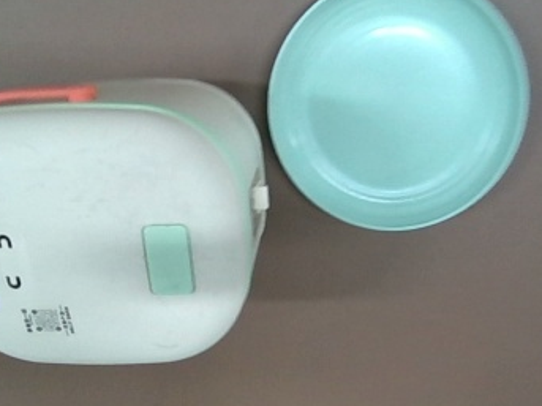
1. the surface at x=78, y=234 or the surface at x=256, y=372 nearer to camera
the surface at x=78, y=234
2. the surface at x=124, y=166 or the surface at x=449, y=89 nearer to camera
the surface at x=124, y=166
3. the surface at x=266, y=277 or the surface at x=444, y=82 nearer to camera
the surface at x=444, y=82
